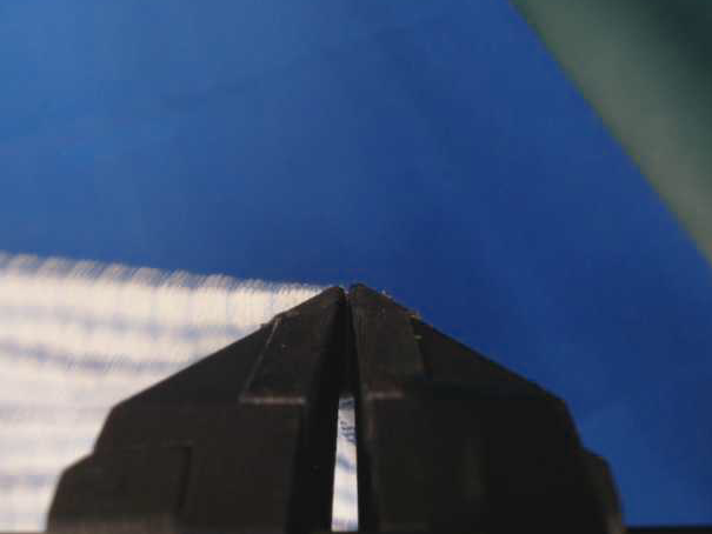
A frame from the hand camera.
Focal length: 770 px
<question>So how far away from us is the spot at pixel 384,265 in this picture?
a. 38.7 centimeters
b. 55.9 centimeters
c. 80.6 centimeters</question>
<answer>a</answer>
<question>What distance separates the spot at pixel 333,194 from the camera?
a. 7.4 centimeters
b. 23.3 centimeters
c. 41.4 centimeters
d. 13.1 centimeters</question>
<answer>c</answer>
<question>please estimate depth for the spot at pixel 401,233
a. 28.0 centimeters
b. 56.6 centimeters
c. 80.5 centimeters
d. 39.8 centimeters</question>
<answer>d</answer>
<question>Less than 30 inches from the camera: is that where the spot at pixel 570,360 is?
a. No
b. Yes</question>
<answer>b</answer>
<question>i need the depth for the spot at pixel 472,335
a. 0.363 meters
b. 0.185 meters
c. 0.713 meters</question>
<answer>a</answer>
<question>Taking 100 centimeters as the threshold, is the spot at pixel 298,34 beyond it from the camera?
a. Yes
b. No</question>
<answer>b</answer>
